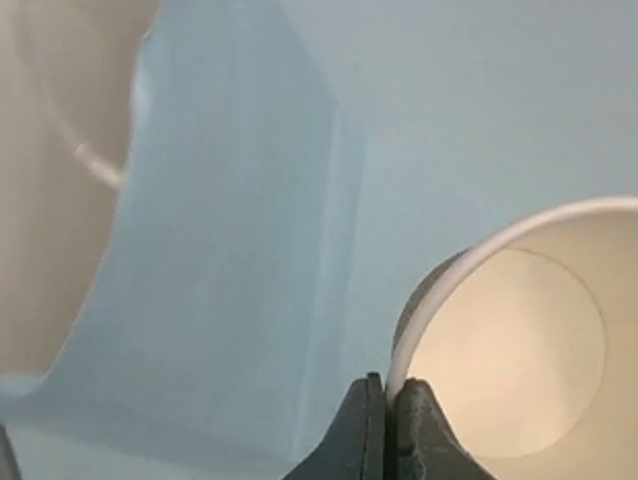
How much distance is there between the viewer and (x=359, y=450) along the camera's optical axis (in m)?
0.10

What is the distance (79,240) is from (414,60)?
0.25 meters

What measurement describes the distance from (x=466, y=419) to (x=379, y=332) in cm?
27.0

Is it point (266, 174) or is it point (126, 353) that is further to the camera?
point (266, 174)

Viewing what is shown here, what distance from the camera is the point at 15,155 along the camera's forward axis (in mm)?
381

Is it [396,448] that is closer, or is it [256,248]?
[396,448]

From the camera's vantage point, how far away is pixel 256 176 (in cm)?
35.3

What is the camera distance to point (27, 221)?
0.39m

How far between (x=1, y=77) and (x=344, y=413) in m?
0.31

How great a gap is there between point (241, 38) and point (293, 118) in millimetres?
68

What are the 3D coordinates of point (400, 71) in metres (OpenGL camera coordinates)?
(0.055, 0.111, -0.540)

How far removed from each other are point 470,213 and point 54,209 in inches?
9.28

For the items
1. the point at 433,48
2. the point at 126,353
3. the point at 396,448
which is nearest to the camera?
the point at 396,448

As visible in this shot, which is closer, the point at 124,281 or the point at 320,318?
the point at 124,281

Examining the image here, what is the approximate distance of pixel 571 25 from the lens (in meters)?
0.51

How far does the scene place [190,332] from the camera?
0.29 meters

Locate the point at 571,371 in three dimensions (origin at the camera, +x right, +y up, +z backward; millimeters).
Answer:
(69, -36, -212)

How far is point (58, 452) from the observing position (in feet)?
1.71

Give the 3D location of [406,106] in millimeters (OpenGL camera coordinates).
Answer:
(58, 87, -530)

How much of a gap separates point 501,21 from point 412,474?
0.48m

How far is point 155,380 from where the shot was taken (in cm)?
27.2

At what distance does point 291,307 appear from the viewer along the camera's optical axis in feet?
1.31

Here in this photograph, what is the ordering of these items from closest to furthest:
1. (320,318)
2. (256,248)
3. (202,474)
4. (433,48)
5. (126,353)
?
(126,353) → (256,248) → (320,318) → (202,474) → (433,48)
